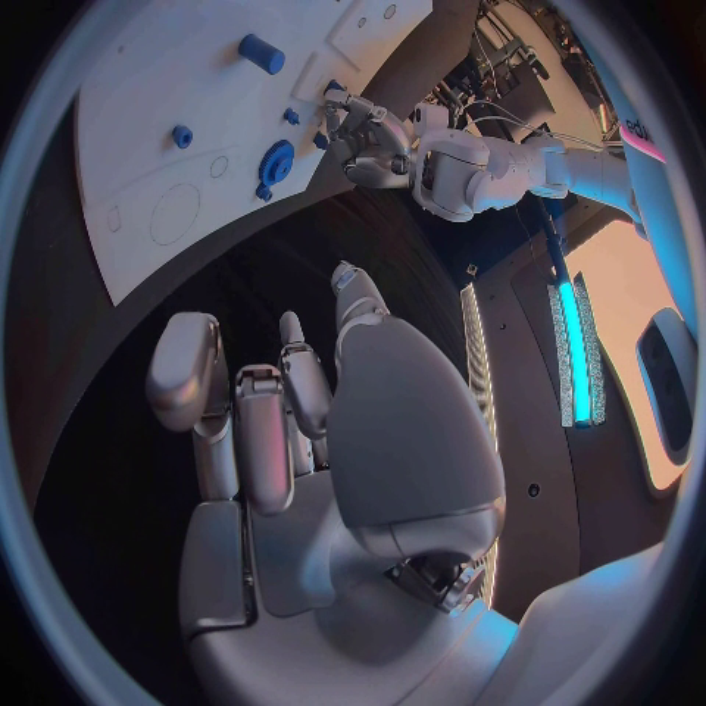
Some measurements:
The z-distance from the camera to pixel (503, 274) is 2.02 meters.
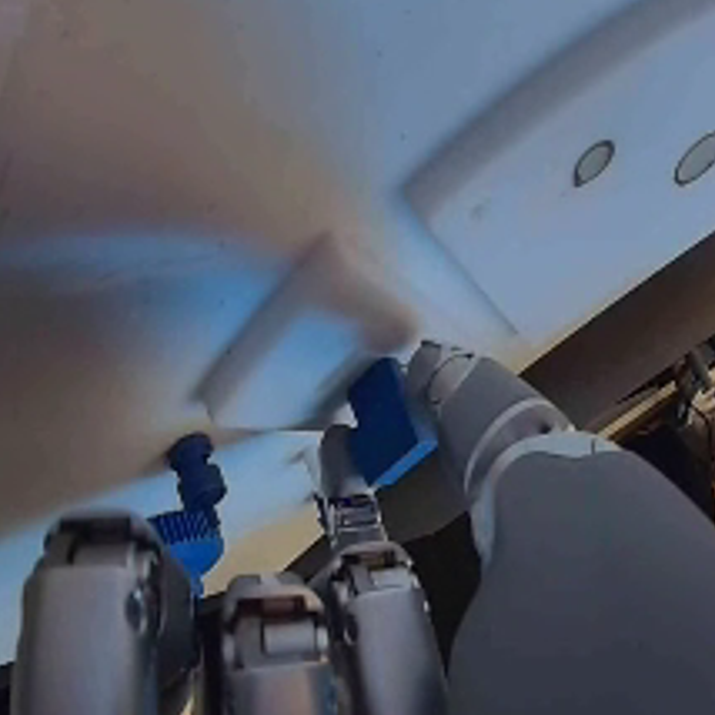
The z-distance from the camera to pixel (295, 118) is 0.08 meters.
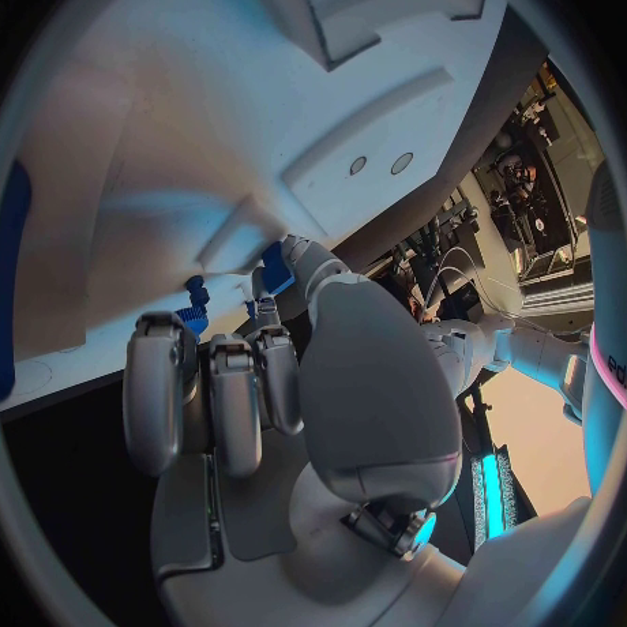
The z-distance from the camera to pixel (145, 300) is 0.09 meters.
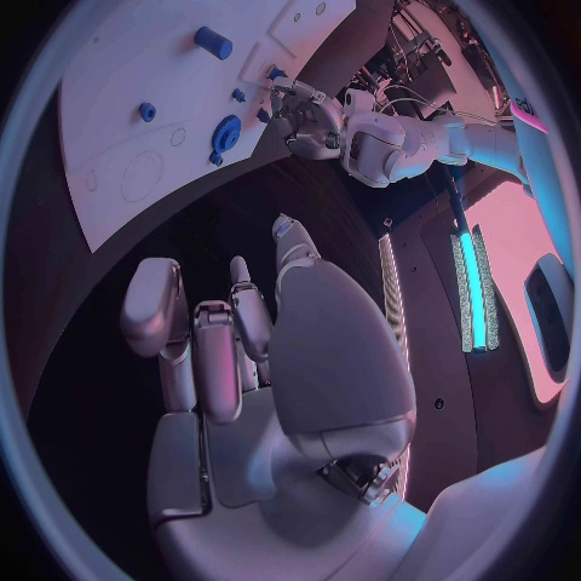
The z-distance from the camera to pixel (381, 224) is 2.50 meters.
